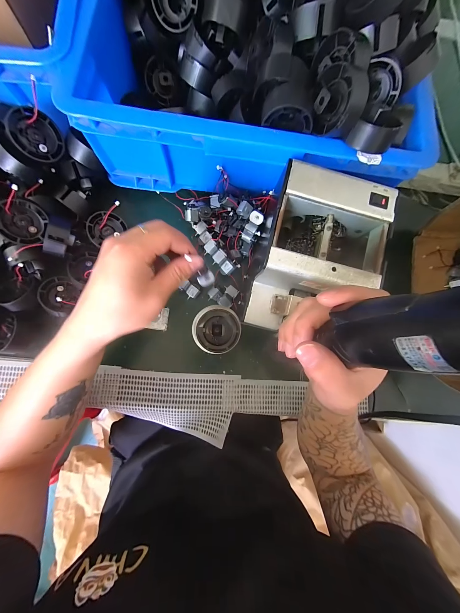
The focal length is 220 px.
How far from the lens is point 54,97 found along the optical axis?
222 millimetres

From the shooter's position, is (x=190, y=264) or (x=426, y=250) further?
(x=426, y=250)

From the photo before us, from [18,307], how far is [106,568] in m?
0.32

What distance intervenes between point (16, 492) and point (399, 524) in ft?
1.37

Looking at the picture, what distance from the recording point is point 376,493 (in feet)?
0.92

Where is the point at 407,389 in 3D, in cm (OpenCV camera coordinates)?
(29.6, 13.9, 37.3)

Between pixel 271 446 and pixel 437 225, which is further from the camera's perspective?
pixel 271 446

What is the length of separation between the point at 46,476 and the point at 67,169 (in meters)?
0.39

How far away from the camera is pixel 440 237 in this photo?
1.247 ft

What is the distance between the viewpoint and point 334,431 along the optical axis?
264mm

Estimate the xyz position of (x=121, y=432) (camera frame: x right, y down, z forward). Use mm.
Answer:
(-209, 243, 430)

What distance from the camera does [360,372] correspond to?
0.17m

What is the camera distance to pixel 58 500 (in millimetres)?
696

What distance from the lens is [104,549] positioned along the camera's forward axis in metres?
0.26

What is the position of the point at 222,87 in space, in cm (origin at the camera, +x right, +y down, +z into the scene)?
(-0.9, -25.8, 26.2)

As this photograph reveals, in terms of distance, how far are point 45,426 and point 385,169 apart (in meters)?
0.48

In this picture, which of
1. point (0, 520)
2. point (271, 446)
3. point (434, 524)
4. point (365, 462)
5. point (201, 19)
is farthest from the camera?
point (434, 524)

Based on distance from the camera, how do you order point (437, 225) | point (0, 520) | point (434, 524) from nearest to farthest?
point (0, 520) → point (437, 225) → point (434, 524)

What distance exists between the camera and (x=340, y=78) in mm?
209

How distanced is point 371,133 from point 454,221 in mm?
248

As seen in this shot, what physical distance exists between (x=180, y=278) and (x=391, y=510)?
36.2cm

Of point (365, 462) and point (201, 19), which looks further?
point (365, 462)

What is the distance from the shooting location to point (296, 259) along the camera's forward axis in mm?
225
